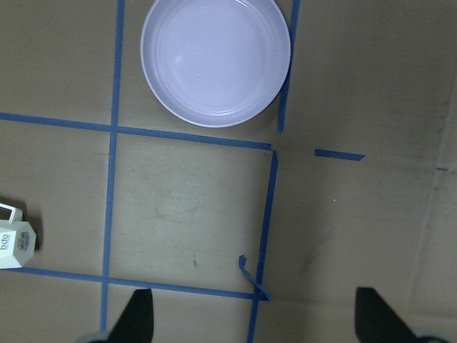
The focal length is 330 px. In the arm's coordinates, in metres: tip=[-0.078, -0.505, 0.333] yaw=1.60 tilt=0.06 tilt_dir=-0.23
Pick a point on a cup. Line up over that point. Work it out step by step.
Cup: pixel (18, 236)
Spot straight below the gripper: (242, 175)
Gap right in the image ≈ -0.314 m
Gap up in the image ≈ -0.076 m
Image right, in the arm's axes = (cos(yaw), sin(yaw)) = (cos(1.60), sin(1.60)) = (-0.029, 1.000)
Image up, in the arm's axes = (-sin(yaw), cos(yaw)) = (-1.000, -0.029)
Move = gap right × image right + gap up × image up = -0.314 × (-0.029, 1.000) + (-0.076) × (-1.000, -0.029) = (0.085, -0.312) m
New position = tip + move = (-0.078, -0.505) + (0.085, -0.312) = (0.007, -0.817) m
Distance to move = √(0.085² + (-0.312)²) = 0.323 m
Already lined up (within 0.02 m)? 0.323 ≥ 0.02, so no
